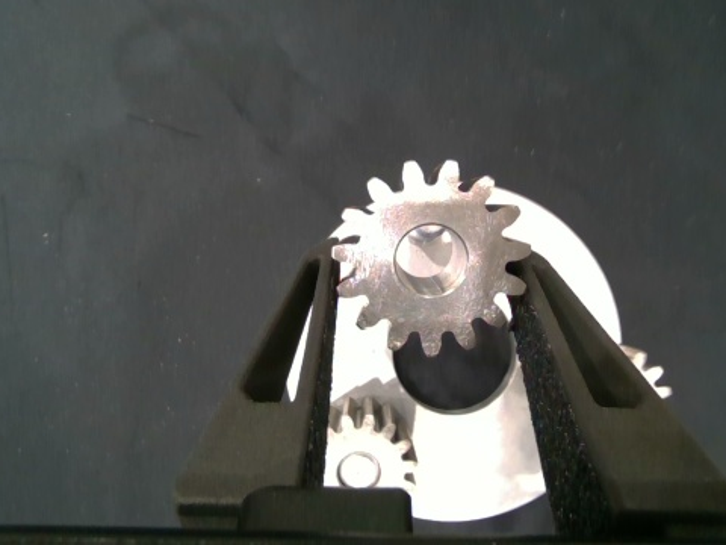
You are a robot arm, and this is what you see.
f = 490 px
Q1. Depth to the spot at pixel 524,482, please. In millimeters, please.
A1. About 195 mm from the camera.

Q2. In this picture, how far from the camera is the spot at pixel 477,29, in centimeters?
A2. It's about 20.8 cm away.

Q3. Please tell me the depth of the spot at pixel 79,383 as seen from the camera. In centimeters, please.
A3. The spot at pixel 79,383 sits about 20.6 cm away.

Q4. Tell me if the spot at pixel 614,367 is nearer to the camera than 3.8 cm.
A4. no

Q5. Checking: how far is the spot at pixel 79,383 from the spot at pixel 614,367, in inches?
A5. It's about 8.0 in.

